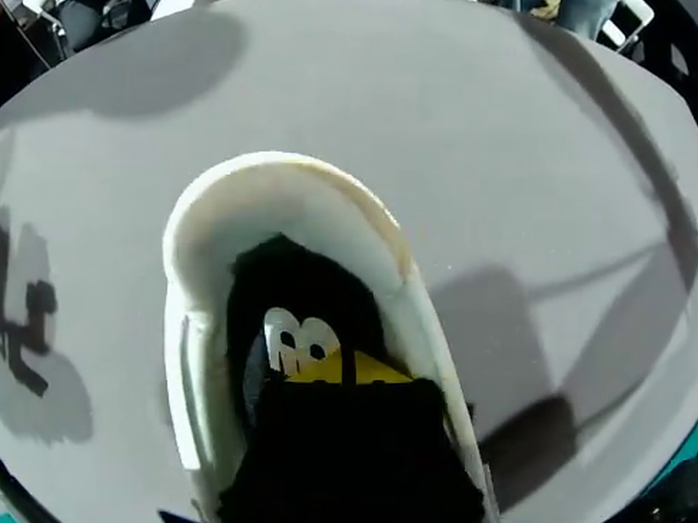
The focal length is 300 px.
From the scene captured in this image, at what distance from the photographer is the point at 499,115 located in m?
0.19

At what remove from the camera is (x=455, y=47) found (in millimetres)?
197

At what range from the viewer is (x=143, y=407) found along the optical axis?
139 millimetres

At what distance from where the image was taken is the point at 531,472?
14.9 centimetres

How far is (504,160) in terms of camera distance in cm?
18.2

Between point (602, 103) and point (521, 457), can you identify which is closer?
point (521, 457)

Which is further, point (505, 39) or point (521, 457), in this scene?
point (505, 39)

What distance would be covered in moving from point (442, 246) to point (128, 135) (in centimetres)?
23.2

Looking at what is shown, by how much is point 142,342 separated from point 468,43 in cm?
33.5

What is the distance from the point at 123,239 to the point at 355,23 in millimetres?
239

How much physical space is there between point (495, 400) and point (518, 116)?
207mm

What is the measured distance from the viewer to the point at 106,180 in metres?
0.16

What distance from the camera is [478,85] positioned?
0.19 metres

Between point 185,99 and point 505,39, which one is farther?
point 505,39

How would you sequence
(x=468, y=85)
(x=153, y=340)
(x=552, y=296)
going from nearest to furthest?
(x=153, y=340) → (x=552, y=296) → (x=468, y=85)

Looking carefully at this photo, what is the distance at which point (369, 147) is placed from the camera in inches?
6.88

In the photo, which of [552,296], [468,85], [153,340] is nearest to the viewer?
[153,340]

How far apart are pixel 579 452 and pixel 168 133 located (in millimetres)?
391

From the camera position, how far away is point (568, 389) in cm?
16.0

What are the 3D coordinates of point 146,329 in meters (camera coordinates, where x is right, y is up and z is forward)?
(-0.120, -0.042, 0.147)

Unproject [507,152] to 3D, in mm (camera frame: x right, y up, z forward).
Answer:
(112, 76, 183)

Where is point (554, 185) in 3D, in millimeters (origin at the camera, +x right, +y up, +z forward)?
(153, 55, 183)

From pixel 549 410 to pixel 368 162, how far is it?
0.21 m
